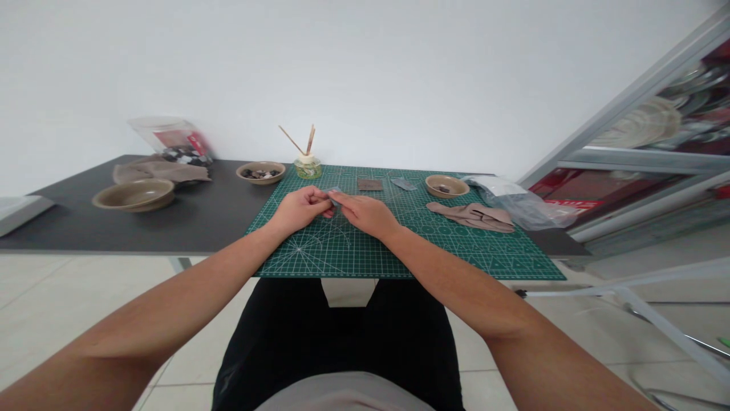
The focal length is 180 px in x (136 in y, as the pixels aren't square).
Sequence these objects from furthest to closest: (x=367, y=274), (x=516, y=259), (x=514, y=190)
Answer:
1. (x=514, y=190)
2. (x=516, y=259)
3. (x=367, y=274)

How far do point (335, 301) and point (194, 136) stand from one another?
1.022 meters

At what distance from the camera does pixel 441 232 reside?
1.236 feet

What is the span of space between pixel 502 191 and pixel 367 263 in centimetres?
41.7

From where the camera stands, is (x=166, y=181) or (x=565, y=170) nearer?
(x=166, y=181)

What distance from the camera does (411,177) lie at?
1.842 ft

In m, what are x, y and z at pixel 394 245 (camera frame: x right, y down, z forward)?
(0.055, 0.088, 0.302)

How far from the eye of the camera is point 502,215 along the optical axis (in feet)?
1.326

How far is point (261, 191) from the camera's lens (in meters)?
0.490

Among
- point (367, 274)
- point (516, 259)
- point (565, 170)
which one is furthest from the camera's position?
point (565, 170)

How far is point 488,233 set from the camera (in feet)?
1.286

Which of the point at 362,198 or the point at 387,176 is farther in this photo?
the point at 387,176

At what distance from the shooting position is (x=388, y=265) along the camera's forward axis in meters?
0.316

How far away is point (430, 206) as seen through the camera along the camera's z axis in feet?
1.467

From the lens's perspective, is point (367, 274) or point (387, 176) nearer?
point (367, 274)

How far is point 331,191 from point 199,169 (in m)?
0.394

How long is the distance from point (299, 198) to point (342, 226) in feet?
0.389

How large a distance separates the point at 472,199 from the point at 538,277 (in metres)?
0.261

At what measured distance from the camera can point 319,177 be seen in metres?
0.517

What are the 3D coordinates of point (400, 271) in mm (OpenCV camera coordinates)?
(68, 152, 313)

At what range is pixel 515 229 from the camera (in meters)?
0.403

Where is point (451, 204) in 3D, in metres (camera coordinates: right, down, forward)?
(0.236, -0.007, 0.468)

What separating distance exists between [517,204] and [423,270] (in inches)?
14.81
